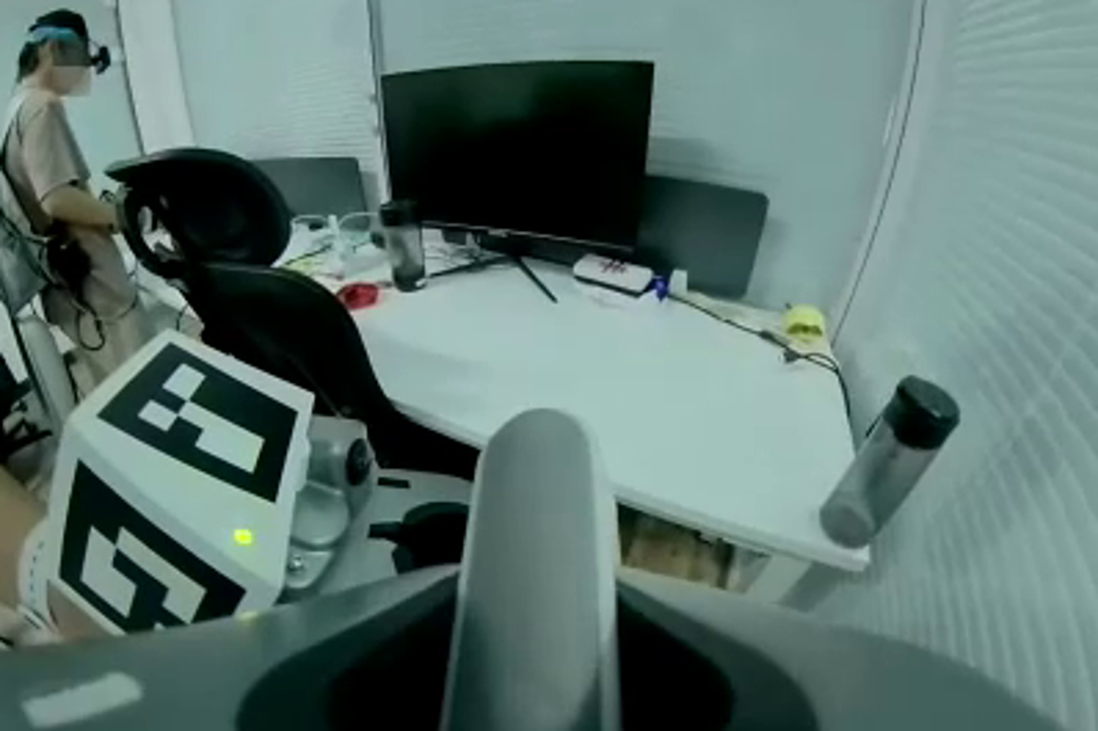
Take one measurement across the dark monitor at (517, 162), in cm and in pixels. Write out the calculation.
Physical size ≈ 34.9 cm
Endpoints: (517, 64), (517, 233)
Size in pixels = 233 − 64 = 169 px
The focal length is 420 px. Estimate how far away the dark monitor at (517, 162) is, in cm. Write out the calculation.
Distance = focal length × physical size / size in pixels = 420 × 34.9 / 169 = 86.7 cm
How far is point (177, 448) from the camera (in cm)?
8.3
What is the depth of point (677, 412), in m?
0.60
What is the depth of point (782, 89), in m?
0.66
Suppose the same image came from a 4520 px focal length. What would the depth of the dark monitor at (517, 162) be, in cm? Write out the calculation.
Distance = focal length × physical size / size in pixels = 4520 × 34.9 / 169 = 933.4 cm
